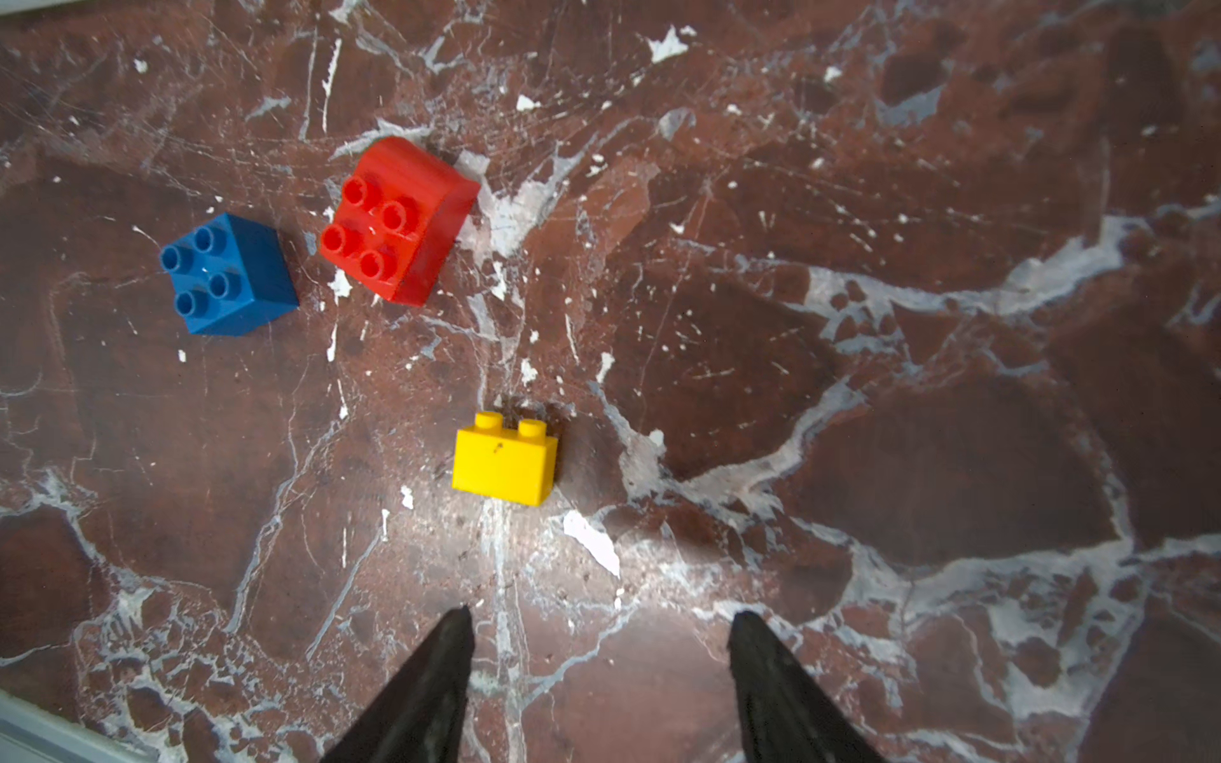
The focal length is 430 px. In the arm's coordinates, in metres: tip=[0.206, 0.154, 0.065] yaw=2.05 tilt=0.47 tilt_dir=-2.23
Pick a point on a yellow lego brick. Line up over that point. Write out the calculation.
Yellow lego brick: at (503, 465)
Going straight down, the gripper lands at: (626, 527)
Error right in the image ~ -0.039 m
Error up in the image ~ 0.023 m
Image right, in the arm's axes = (cos(yaw), sin(yaw)) = (cos(2.05), sin(2.05)) = (-0.461, 0.887)
Image up, in the arm's axes = (-sin(yaw), cos(yaw)) = (-0.887, -0.461)
Move = error right * image right + error up * image up = -0.039 * (-0.461, 0.887) + 0.023 * (-0.887, -0.461) = (-0.002, -0.045) m
Target = tip + move = (0.206, 0.154) + (-0.002, -0.045) = (0.204, 0.109) m
Length of the move = sqrt((-0.002)**2 + (-0.045)**2) = 0.045 m
Lined up already (within 0.02 m)? 0.045 >= 0.02, so no
